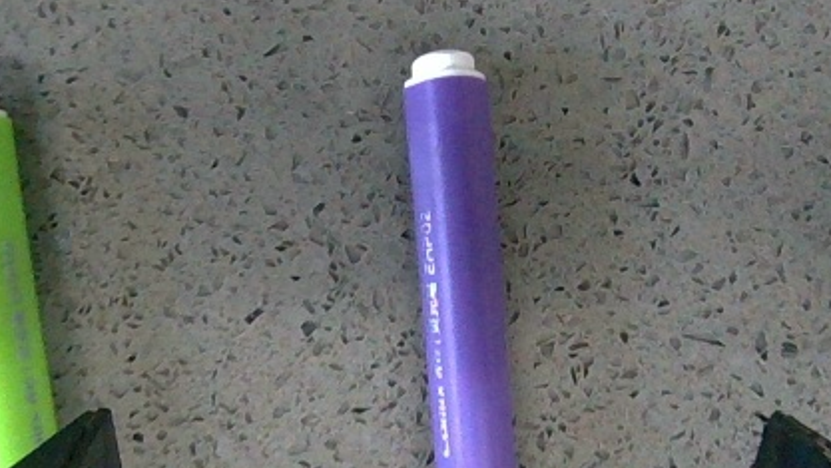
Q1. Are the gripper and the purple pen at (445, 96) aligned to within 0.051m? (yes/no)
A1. Yes

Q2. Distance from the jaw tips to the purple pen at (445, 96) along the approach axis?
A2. 2.4in ahead.

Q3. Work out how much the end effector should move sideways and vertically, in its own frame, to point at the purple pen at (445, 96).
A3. It's 0.3in right and 1.0in up in the gripper's frame.

